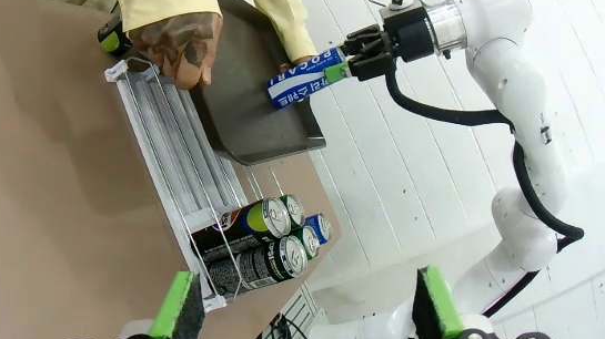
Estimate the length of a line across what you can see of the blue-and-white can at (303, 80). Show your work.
Physical size ≈ 13.0 cm
Opposite edges: (271, 97), (343, 60)
Size in pixels = √((343 - 271)² + (97 - 60)²) = 81 px
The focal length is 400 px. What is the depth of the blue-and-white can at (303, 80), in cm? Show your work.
Depth = focal length · physical size / size in pixels = 400 · 13.0 / 81 = 64.2 cm
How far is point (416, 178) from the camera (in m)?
1.82
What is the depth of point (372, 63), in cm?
57.5
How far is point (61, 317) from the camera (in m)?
0.35
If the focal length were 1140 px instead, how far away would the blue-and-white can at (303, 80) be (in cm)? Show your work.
Depth = focal length · physical size / size in pixels = 1140 · 13.0 / 81 = 183.0 cm
